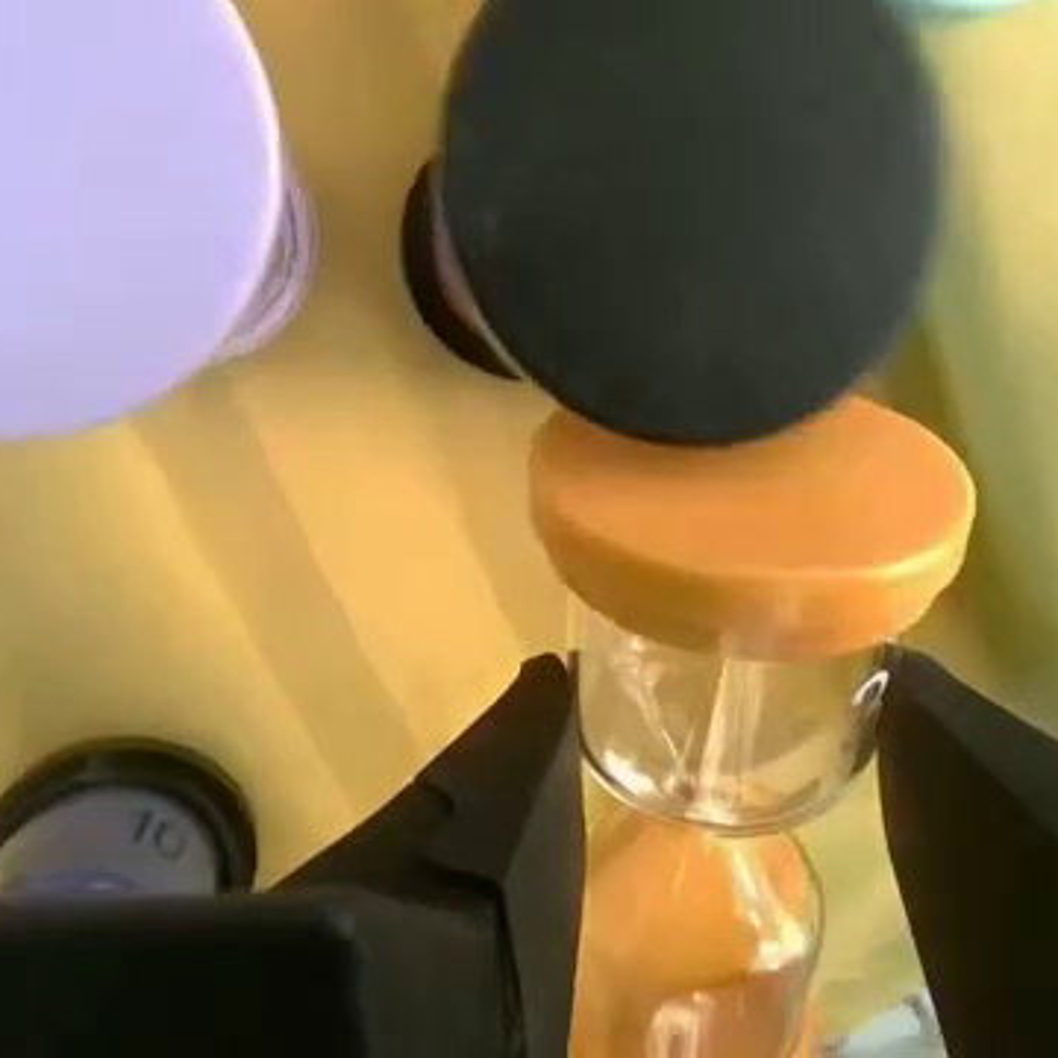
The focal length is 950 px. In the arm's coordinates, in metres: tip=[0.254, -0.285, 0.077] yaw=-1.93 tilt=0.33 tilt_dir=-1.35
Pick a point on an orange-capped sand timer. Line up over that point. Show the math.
Orange-capped sand timer: at (733, 636)
Spot straight below the gripper: (746, 690)
Gap right in the image ≈ -0.012 m
Gap up in the image ≈ 0.016 m
Image right, in the arm's axes = (cos(yaw), sin(yaw)) = (cos(-1.93), sin(-1.93)) = (-0.352, -0.936)
Image up, in the arm's axes = (-sin(yaw), cos(yaw)) = (0.936, -0.352)
Move = gap right * image right + gap up * image up = -0.012 * (-0.352, -0.936) + 0.016 * (0.936, -0.352) = (0.019, 0.006) m
Goal = tip + move = (0.254, -0.285) + (0.019, 0.006) = (0.273, -0.279) m
Length of the move = sqrt(0.019^2 + 0.006^2) = 0.01992 m
Lined up already (within 0.02 m)? 0.01992 < 0.02, so yes
